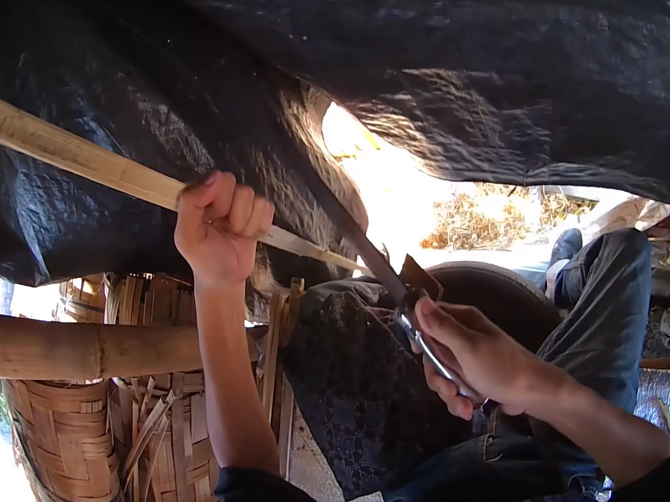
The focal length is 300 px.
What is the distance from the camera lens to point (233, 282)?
244mm

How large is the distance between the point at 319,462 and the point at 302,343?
30.7 centimetres

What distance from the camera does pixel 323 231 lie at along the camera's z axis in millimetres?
710

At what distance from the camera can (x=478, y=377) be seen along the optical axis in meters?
0.174

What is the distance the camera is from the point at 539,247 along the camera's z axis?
2.944 ft

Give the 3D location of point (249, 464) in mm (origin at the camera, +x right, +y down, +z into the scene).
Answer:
(-100, 232, 264)

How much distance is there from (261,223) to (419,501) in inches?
15.01

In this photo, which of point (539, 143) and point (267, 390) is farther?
point (267, 390)

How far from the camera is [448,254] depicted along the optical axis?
1007 mm

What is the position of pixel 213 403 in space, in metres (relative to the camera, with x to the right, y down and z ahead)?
(-0.125, 0.150, 0.259)

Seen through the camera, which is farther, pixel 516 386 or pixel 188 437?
pixel 188 437

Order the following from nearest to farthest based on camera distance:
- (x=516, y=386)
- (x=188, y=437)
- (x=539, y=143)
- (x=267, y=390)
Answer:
(x=516, y=386) → (x=539, y=143) → (x=188, y=437) → (x=267, y=390)

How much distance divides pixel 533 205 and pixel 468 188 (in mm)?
266

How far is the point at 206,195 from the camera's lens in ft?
0.620

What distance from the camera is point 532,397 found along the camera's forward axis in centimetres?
16.0

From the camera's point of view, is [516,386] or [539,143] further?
[539,143]

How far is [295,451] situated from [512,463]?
0.500 m

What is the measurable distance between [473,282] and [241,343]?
599mm

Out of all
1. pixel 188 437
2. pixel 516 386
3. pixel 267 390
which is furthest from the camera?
pixel 267 390

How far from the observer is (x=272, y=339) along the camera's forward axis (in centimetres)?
63.4

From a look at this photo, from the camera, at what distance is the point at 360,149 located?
4.581 feet

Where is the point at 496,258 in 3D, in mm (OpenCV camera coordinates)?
(543, 24, 919)

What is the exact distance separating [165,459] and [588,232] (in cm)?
136.6
